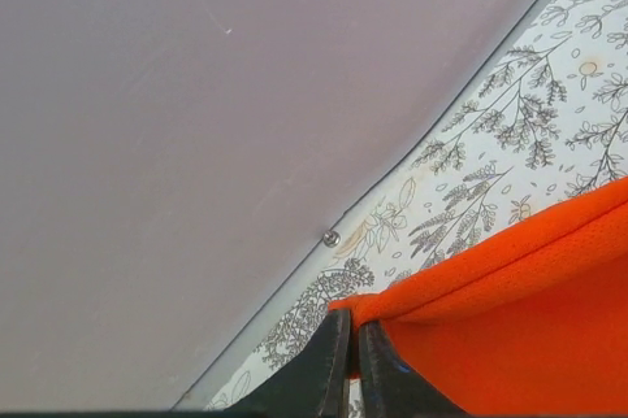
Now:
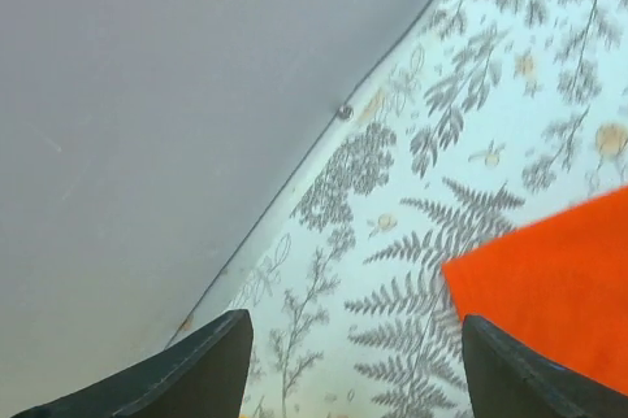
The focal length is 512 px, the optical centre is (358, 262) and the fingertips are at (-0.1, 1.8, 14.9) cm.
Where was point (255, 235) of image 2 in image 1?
[221, 362]
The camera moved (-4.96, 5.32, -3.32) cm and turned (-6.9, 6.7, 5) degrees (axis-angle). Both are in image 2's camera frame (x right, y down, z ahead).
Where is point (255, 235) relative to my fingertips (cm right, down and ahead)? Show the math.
Same point in image 1: (221, 362)
Lens distortion: small
Corrected for the turn = (221, 362) rotated by (6.9, -6.7, -5) degrees = (164, 316)
Shift in x = 164 - 255 = -91 px
Pixels from centre = 164 - 358 = -194 px
Depth = (focal length * move right - pixels from centre * move ahead) / shift = (512 * (-4.96) - (-194) * (-3.32)) / (-91) = (-2539.52 - 644.08) / (-91) = -3183.6 / (-91) = 35.0 cm
Right of the camera = (x - centre x) * depth / focal length = (255 - 358) * 35.0 / 512 = -7.0 cm
Down from the camera = (y - centre y) * depth / focal length = (235 - 262) * 35.0 / 512 = -1.8 cm
From the fingertips = (right, down, depth) - fingertips = (-7.0, -1.8, 35.0) - (-0.1, 1.8, 14.9) = (-6.9, -3.6, 20.1) cm
If I closed now, would that point be between the fingertips? no
